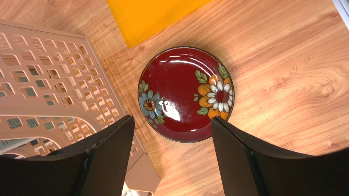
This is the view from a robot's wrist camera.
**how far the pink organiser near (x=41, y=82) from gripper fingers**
17.8 cm.

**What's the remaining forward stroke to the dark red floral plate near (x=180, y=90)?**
11.4 cm.

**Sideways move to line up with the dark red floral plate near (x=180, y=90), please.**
1.4 cm to the right.

